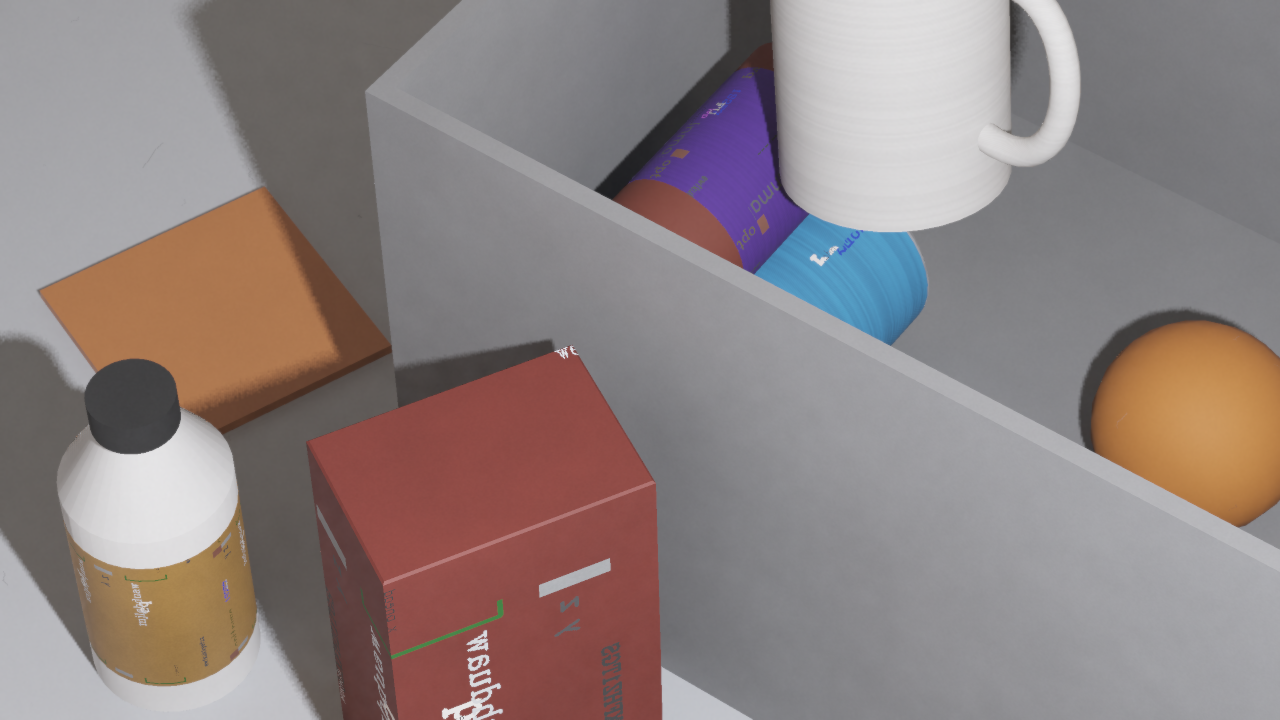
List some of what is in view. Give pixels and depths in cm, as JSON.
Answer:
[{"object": "tile", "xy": [222, 312], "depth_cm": 147.0}]

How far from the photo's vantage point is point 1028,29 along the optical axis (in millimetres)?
1493

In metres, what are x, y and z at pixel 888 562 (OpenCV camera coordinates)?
(0.078, 0.064, 1.232)

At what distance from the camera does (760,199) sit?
1.346 m

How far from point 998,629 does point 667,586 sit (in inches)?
5.86

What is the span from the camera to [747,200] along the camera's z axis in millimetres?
1342

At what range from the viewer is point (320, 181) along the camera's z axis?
4.984 feet

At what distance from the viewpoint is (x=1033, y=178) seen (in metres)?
1.508

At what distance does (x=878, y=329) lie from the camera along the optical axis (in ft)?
4.596

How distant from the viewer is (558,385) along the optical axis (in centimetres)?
122.2

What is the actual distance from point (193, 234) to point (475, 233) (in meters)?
0.268

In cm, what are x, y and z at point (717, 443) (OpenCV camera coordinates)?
(2.5, 2.7, 124.9)

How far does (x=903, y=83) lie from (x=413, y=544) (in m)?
0.230

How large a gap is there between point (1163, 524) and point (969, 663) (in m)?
0.130

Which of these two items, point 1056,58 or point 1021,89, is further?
point 1021,89

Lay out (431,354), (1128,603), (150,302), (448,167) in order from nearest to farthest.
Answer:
(1128,603)
(448,167)
(431,354)
(150,302)

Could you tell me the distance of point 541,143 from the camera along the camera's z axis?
1.345 meters

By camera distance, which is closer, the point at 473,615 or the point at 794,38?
the point at 473,615
